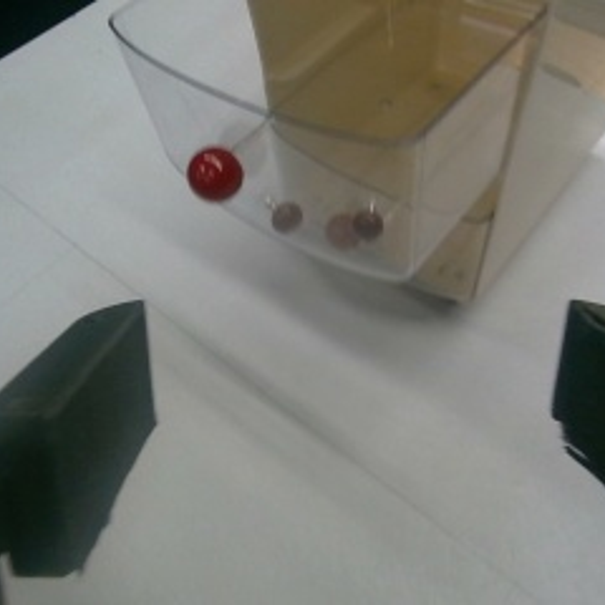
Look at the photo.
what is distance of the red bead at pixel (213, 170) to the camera Approximately 165 mm
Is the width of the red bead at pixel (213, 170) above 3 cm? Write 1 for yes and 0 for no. 0
